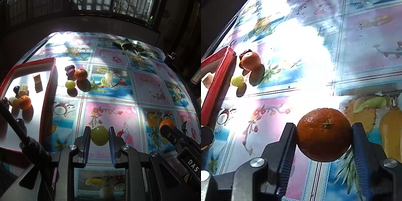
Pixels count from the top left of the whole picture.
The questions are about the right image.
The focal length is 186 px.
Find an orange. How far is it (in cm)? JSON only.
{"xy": [324, 134], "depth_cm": 10.7}
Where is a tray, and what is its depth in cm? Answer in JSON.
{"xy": [216, 82], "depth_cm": 32.4}
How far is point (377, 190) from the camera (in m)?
0.065
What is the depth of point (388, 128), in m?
0.160
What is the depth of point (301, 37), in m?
0.327
